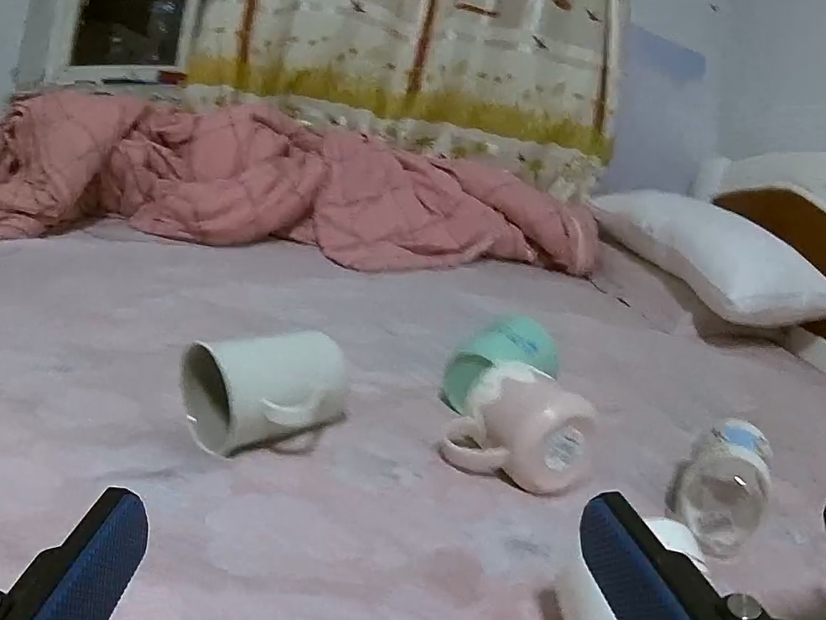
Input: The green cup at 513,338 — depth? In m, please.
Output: 0.450
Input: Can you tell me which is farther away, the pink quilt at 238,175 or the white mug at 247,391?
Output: pink quilt
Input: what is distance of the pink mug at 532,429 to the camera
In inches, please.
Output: 13.5
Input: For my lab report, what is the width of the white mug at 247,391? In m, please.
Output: 0.072
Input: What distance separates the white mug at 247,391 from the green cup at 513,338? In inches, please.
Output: 9.7
